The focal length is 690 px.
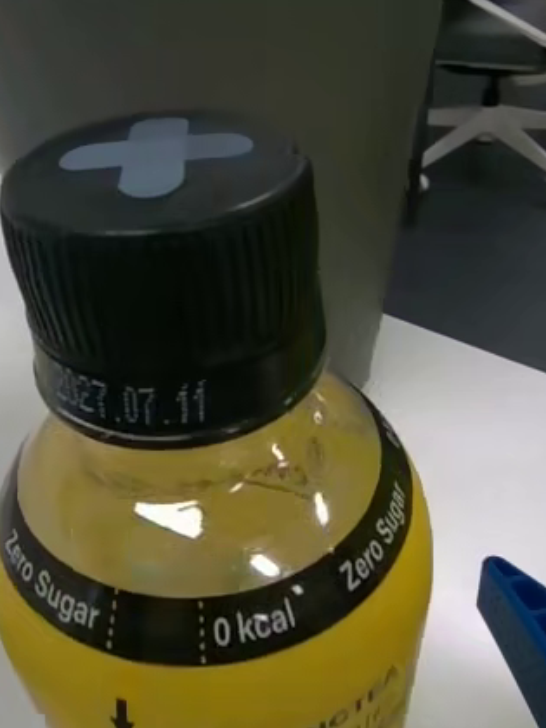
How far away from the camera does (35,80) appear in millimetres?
207

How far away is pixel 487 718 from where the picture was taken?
0.22 meters

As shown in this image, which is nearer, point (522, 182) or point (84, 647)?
point (84, 647)

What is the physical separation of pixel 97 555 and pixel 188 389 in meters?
0.02

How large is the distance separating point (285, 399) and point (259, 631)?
26mm

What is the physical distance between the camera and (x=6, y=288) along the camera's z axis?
43.4 cm

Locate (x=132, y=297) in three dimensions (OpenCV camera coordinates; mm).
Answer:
(-13, -6, 62)

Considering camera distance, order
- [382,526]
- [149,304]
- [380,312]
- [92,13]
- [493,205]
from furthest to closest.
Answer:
1. [493,205]
2. [380,312]
3. [92,13]
4. [382,526]
5. [149,304]

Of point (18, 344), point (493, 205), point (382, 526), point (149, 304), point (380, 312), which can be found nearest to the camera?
point (149, 304)

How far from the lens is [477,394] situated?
0.35 m

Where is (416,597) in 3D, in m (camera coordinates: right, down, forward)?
(0.018, 0.030, 0.087)

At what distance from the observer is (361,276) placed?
284 mm

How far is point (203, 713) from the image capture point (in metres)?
0.07

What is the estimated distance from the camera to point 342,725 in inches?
3.25

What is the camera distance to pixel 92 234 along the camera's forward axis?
0.06 m

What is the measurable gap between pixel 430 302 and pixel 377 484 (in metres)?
1.62

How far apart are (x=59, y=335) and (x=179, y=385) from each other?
0.01m

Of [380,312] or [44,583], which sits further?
[380,312]

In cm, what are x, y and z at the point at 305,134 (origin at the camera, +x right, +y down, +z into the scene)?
(1.0, -7.3, 22.0)

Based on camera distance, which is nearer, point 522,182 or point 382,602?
point 382,602

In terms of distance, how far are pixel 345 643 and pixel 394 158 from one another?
216 millimetres

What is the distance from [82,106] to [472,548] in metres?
0.22

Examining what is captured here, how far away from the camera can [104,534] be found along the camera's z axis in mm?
77
